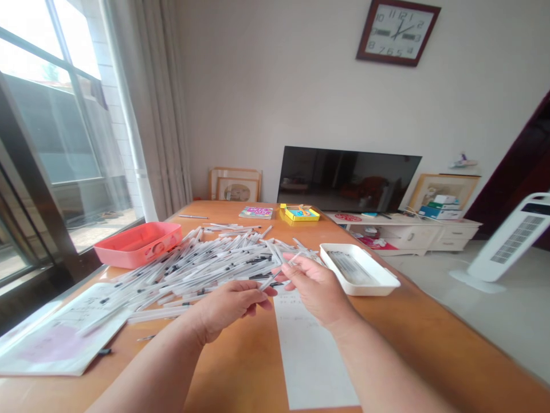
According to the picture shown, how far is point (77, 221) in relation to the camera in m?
2.465

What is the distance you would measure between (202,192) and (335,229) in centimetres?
148.6

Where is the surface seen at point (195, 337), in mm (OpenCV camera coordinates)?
(-97, 211, 210)

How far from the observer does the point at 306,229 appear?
2.765 ft

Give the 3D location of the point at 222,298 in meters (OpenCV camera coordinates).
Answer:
(-0.074, 0.173, 0.247)

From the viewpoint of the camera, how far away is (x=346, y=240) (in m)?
0.734

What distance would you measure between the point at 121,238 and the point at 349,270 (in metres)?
0.661

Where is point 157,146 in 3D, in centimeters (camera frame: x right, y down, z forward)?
(-66.3, -44.5, 101.8)

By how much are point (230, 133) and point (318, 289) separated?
1543mm

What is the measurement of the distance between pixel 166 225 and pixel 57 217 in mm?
494

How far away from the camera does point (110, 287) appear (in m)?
0.376

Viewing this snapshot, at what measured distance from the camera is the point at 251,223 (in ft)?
2.791

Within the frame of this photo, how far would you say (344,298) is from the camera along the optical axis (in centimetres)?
25.3

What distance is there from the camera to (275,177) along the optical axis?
5.377 ft

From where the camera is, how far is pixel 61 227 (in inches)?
27.81

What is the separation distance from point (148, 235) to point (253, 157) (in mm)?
1281

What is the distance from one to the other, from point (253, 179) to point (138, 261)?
1450mm

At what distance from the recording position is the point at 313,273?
0.952 feet
